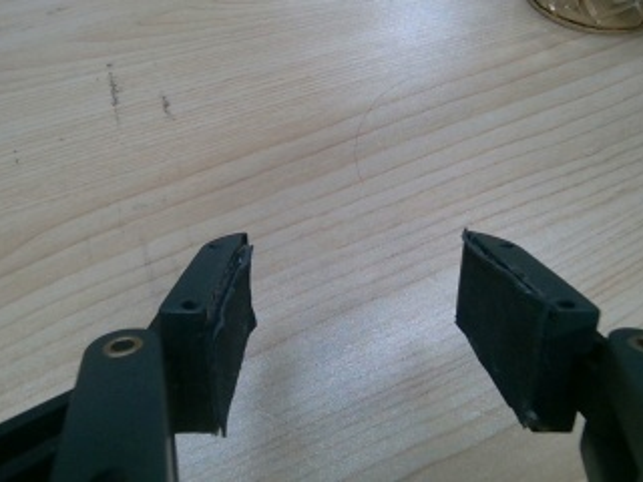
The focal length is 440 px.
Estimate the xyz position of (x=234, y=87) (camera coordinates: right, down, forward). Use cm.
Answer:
(-3.8, -6.7, 18.9)

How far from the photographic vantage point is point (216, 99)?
0.19 metres

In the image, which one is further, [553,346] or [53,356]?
[53,356]

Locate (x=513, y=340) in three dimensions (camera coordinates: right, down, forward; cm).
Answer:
(3.6, 1.9, 8.2)

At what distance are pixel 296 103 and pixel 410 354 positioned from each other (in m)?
0.11

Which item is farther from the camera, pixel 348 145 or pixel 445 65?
pixel 445 65

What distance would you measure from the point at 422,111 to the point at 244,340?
0.13 meters

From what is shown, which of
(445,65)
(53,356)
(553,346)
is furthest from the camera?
(445,65)

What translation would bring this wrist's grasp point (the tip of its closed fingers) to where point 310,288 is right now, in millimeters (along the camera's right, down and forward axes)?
(-10, 8, 30)

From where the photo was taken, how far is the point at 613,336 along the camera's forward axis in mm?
70

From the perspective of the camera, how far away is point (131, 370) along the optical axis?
6.1 centimetres

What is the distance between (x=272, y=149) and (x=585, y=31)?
0.512ft

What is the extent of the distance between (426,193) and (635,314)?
75 mm

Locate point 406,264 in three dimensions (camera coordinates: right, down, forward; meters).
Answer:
(0.028, 0.008, 0.147)

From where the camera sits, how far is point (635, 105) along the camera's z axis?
0.588 feet

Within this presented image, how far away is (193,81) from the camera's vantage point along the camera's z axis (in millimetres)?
192

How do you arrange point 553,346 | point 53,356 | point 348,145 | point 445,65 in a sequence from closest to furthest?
point 553,346 → point 53,356 → point 348,145 → point 445,65

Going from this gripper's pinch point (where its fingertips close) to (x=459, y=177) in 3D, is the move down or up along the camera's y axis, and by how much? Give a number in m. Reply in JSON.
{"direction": "up", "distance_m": 0.031}

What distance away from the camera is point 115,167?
6.66 inches

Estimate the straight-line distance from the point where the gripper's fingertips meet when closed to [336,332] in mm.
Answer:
31

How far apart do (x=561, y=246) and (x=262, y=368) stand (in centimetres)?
10.7

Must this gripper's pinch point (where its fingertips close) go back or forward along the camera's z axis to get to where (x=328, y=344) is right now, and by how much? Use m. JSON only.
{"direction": "forward", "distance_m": 0.020}

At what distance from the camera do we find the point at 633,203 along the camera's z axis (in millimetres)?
156

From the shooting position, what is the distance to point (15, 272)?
5.82 inches

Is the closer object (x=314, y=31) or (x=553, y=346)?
(x=553, y=346)

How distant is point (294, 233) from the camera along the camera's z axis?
15.3cm

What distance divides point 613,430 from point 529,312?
0.02 m
